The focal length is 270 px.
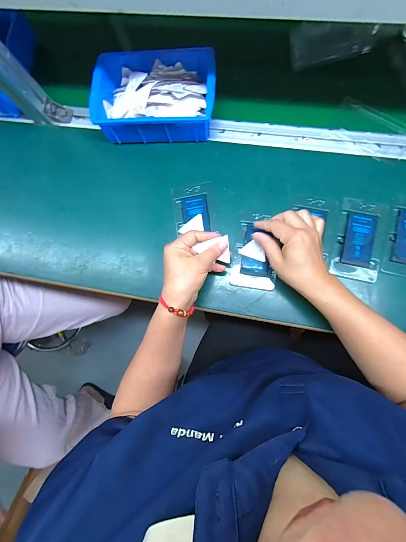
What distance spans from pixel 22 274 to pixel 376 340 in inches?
22.97

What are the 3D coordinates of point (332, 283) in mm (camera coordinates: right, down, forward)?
(176, 17, 359)

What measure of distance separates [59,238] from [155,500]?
0.435 metres

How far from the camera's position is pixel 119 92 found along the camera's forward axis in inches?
18.92

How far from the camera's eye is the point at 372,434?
223 millimetres

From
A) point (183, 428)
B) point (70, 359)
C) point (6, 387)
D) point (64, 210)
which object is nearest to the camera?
point (183, 428)

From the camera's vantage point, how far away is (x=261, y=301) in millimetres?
432

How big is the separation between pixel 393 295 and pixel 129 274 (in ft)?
1.417

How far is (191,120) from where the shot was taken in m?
0.420

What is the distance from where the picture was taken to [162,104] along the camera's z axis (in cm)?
45.0

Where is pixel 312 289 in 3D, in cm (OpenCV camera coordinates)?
(14.6, 2.4, 35.4)

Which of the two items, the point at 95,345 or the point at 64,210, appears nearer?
the point at 64,210

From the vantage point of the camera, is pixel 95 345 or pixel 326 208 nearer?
pixel 326 208

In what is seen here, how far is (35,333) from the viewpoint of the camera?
72.5 centimetres

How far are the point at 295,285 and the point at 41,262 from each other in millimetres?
439

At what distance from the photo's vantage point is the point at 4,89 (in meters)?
0.435

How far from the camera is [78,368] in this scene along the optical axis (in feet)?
3.791

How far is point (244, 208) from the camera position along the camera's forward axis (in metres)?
0.452

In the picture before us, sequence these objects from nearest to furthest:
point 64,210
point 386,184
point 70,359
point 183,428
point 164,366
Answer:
point 183,428, point 164,366, point 386,184, point 64,210, point 70,359

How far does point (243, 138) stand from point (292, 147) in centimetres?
8.7

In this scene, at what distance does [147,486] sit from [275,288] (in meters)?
0.309

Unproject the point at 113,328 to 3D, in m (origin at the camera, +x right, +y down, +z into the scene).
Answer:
(-0.411, 0.263, 1.225)

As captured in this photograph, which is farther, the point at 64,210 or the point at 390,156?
the point at 64,210
